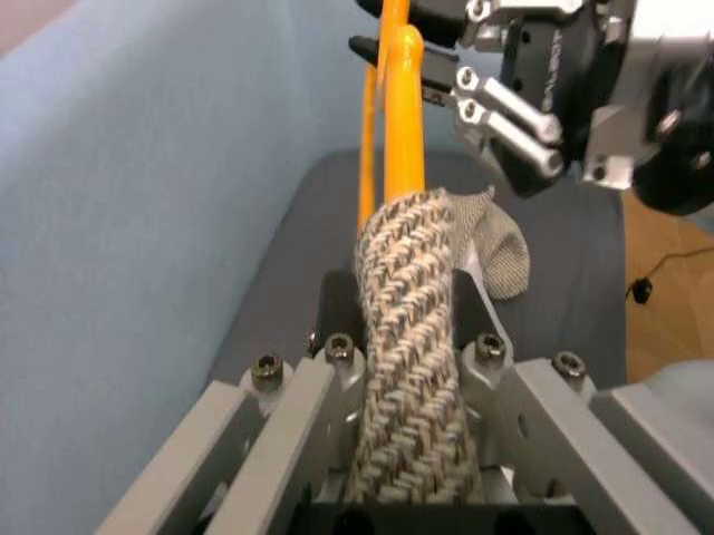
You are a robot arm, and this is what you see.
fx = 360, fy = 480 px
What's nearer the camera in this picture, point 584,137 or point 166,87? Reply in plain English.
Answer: Point 584,137 sits closer.
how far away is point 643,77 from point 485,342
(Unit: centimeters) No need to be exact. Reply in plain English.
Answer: The distance is about 16cm.
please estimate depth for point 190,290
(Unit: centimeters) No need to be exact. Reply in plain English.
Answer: About 53cm from the camera.
